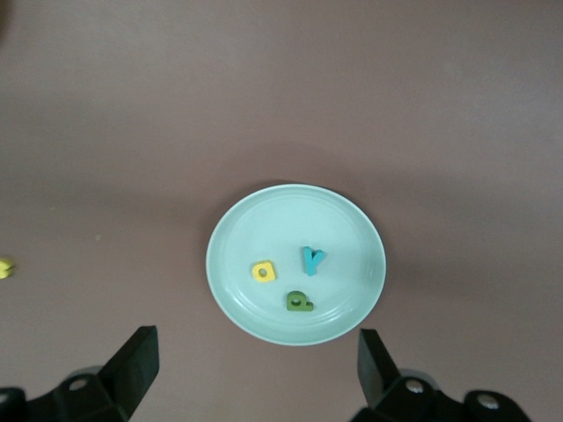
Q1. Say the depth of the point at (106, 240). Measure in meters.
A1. 0.410

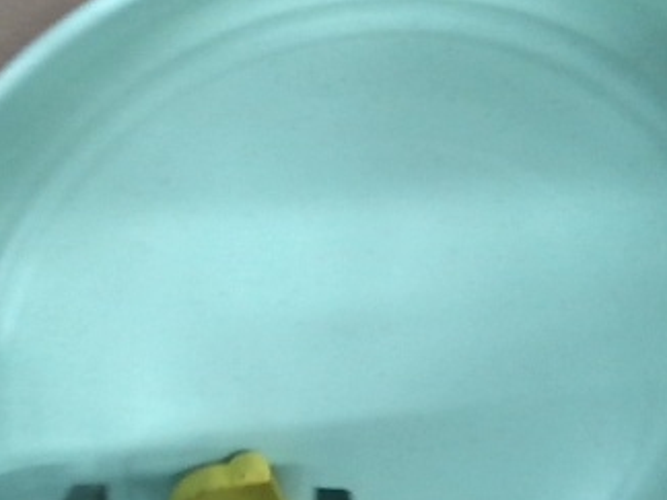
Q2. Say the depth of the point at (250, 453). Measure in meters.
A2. 0.163

